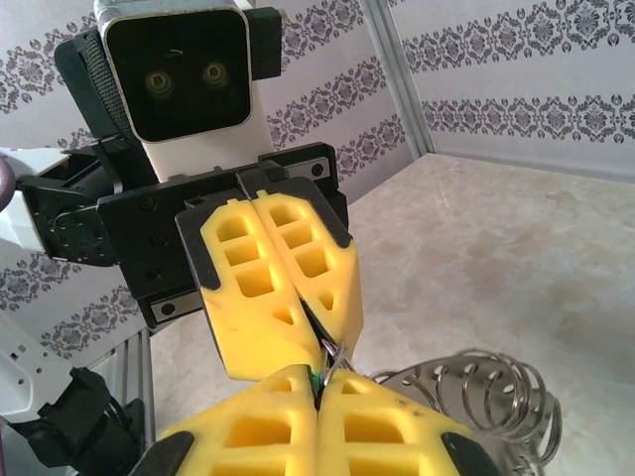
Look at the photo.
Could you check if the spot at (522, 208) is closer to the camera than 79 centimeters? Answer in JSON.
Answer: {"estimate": true}
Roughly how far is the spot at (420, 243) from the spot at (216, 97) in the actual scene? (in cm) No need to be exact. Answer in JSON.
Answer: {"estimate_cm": 52}
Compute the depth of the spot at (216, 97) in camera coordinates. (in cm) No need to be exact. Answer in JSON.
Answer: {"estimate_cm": 13}
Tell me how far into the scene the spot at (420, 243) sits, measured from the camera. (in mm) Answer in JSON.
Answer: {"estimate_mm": 613}
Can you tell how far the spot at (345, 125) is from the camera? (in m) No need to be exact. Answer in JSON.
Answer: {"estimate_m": 0.84}
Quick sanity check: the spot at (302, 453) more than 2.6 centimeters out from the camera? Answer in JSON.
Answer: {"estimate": true}
